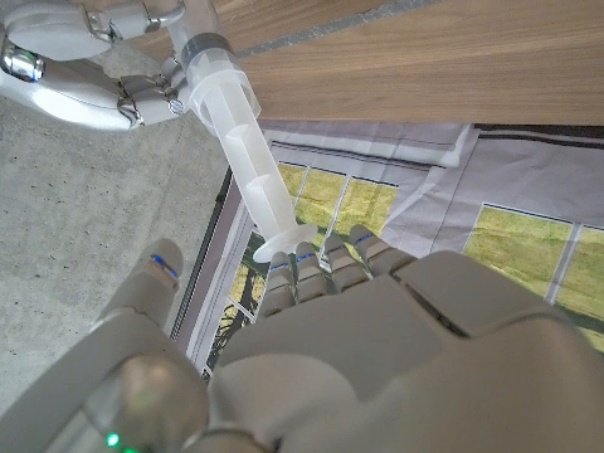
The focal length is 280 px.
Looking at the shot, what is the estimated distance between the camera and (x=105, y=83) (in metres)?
0.278

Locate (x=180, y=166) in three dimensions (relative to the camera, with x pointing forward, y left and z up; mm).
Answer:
(902, 385, 174)

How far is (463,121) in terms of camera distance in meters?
0.506

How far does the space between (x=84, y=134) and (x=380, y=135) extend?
0.746 metres

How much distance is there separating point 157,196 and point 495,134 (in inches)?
34.42

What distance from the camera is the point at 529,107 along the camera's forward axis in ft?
1.352

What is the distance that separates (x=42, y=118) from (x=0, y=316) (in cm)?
46.7

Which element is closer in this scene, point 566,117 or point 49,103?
point 49,103

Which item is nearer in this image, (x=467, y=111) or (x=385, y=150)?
(x=467, y=111)

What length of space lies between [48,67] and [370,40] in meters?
0.371

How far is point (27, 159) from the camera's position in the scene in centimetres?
68.1

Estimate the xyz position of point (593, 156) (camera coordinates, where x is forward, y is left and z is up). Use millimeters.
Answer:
(393, -407, 89)

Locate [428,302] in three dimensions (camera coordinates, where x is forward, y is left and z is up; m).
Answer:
(0.070, -0.032, -0.018)

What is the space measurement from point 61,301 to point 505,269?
41.01 inches

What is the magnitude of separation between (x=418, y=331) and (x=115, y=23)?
11.79 inches

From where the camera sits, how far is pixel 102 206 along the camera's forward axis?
796 millimetres

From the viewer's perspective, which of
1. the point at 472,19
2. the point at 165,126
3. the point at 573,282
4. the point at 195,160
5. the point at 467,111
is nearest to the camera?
the point at 472,19

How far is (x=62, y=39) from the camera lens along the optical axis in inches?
8.80

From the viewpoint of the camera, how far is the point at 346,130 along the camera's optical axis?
0.681 meters

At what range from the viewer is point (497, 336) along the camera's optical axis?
5.5 cm

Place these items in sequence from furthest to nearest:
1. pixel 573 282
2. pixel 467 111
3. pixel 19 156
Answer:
pixel 19 156, pixel 467 111, pixel 573 282

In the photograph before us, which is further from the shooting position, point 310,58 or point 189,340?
point 189,340

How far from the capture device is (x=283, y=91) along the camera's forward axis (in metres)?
0.658
